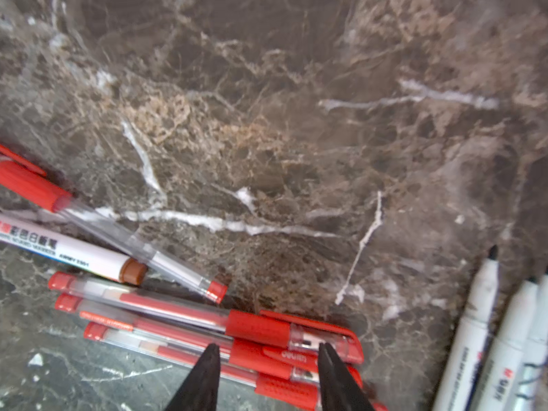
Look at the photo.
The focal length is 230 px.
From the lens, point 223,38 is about 10 cm away.
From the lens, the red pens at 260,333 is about 11 cm away.
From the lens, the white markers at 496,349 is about 11 cm away.
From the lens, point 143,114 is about 11 cm away.
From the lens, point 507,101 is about 11 cm away.
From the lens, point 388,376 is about 12 cm away.
